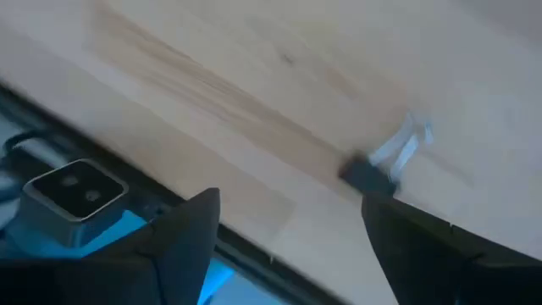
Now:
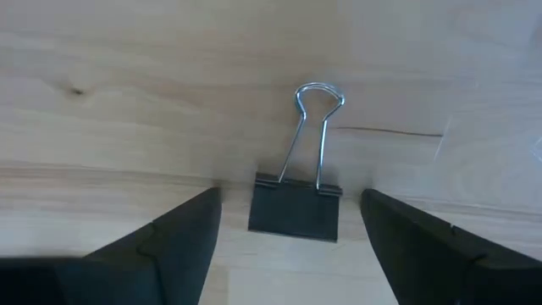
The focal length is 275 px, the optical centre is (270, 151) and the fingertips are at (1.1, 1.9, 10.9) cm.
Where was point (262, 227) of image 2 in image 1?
[346, 181]
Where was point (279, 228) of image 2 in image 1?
[358, 186]
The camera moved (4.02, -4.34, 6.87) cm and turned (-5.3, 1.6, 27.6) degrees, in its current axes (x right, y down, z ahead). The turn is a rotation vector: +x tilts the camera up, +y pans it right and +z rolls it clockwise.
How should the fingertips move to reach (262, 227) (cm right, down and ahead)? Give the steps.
Match in image 1: (346, 181)
Lens distortion: small
Corrected for the turn = (346, 181) rotated by (5.3, -1.6, -27.6) degrees = (337, 120)
Disparity in y = 120 − 227 = -107 px
Pixels from centre = 120 − 151 = -31 px
Depth = (focal length × move down − pixels from centre × move ahead) / disparity = (275 × (-4.34) − (-31) × 6.87) / (-107) = (-1193.5 − (-212.97)) / (-107) = -980.53 / (-107) = 9.2 cm
Right of the camera = (x − centre x) × depth / focal length = (262 − 270) × 9.2 / 275 = -0.3 cm
Down from the camera = (y − centre y) × depth / focal length = (227 − 151) × 9.2 / 275 = 2.5 cm
Offset = (right, down, depth) − fingertips = (-0.3, 2.5, 9.2) − (1.1, 1.9, 10.9) = (-1.4, 0.6, -1.7) cm
Between the fingers? yes
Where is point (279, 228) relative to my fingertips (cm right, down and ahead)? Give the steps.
Match in image 1: (358, 186)
Lens distortion: small
Corrected for the turn = (358, 186) rotated by (5.3, -1.6, -27.6) degrees = (350, 119)
Disparity in y = 119 − 228 = -109 px
Pixels from centre = 119 − 151 = -32 px
Depth = (focal length × move down − pixels from centre × move ahead) / disparity = (275 × (-4.34) − (-32) × 6.87) / (-109) = (-1193.5 − (-219.84)) / (-109) = -973.66 / (-109) = 8.9 cm
Right of the camera = (x − centre x) × depth / focal length = (279 − 270) × 8.9 / 275 = 0.3 cm
Down from the camera = (y − centre y) × depth / focal length = (228 − 151) × 8.9 / 275 = 2.5 cm
Offset = (right, down, depth) − fingertips = (0.3, 2.5, 8.9) − (1.1, 1.9, 10.9) = (-0.8, 0.6, -2.0) cm
Between the fingers? yes
